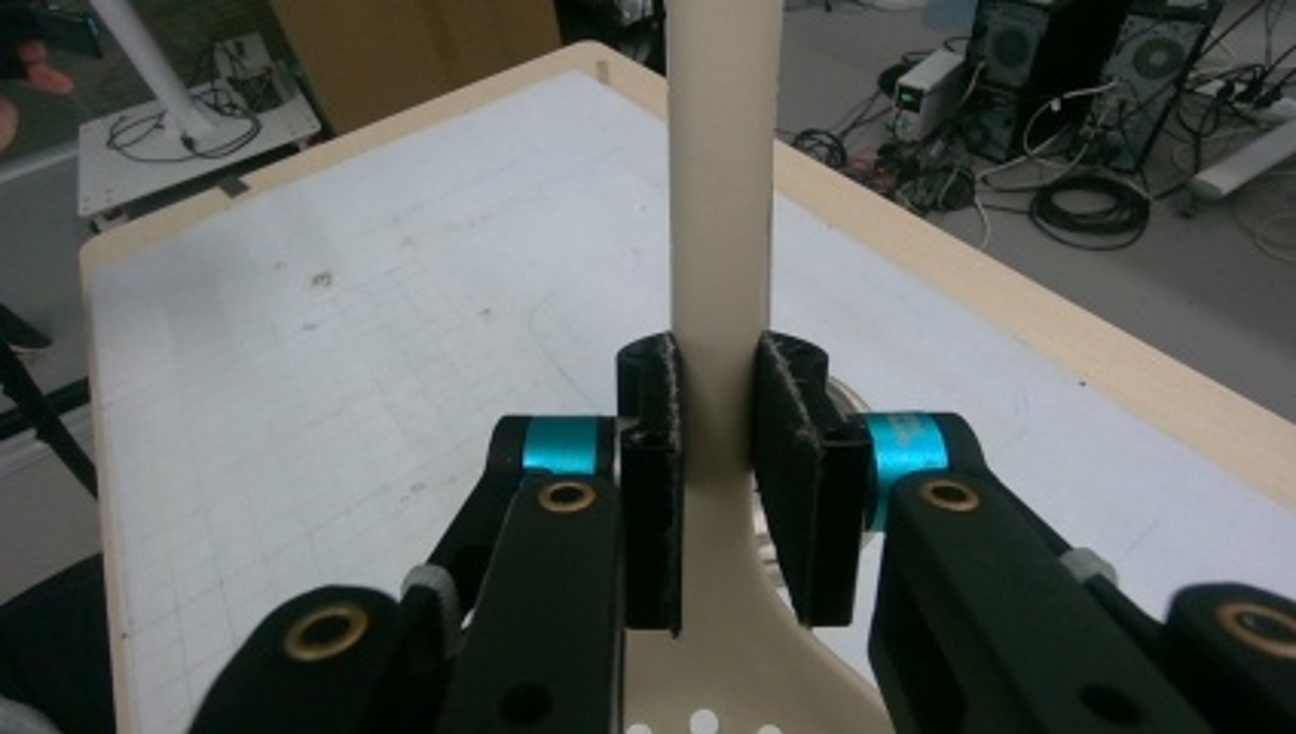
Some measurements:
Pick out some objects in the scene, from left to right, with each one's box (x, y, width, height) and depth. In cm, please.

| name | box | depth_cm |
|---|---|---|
| small white table | [76, 70, 245, 159] | 187.7 |
| brown cardboard box | [272, 0, 287, 135] | 182.9 |
| coiled black cable | [792, 128, 58, 43] | 172.8 |
| coiled black cable | [1030, 174, 119, 77] | 137.9 |

